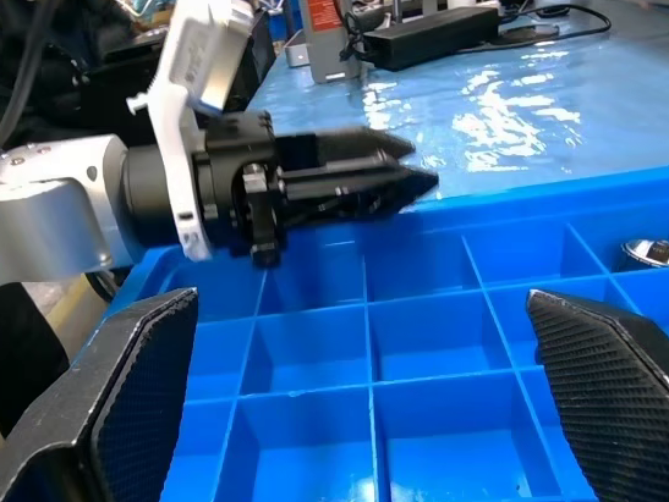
Order the spot at (153,203) and the spot at (591,40) by distance to the camera: which is closest? The spot at (153,203).
Please verify whether the lens is less than 9 inches from the spot at (531,136). No.
Identify the one closer to the camera: the spot at (456,474) or the spot at (140,454). The spot at (140,454).
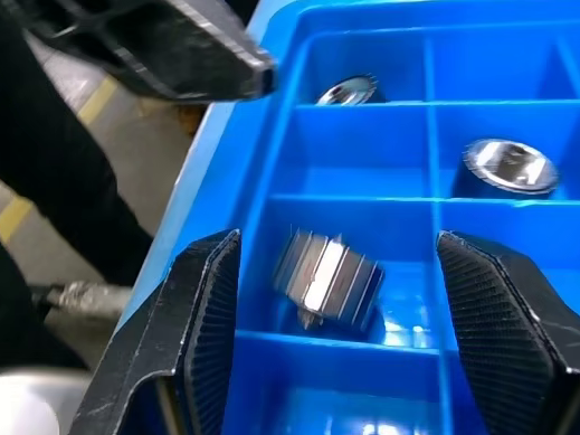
Order the spot at (206,431) and the spot at (254,112) by distance to the camera: which is closest? The spot at (206,431).
Please verify whether the lens is less than 5 inches from the spot at (189,393). Yes.
Identify the one closer to the camera: the spot at (534,210) or the spot at (353,122). The spot at (534,210).
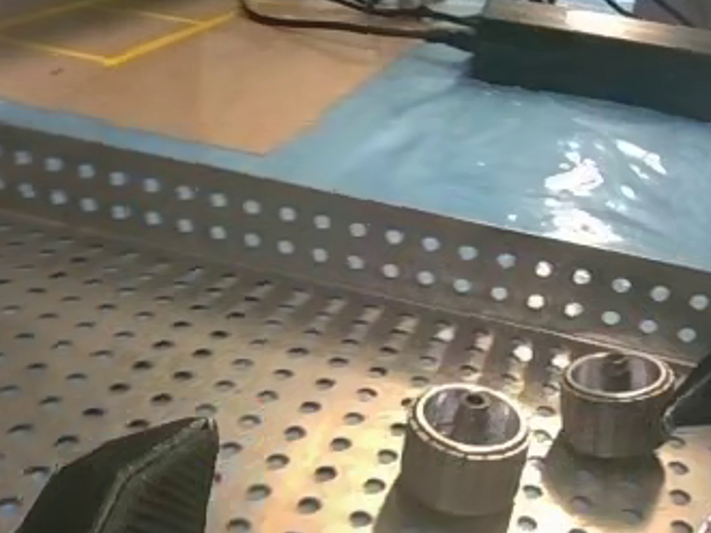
Order the spot at (278,347) and the spot at (658,218) by distance to the camera: which is closest? The spot at (278,347).
Please verify whether the lens is less than 20 inches from the spot at (121,334). Yes.
Identify the one closer to the camera: the spot at (314,24) or the spot at (237,387). The spot at (237,387).
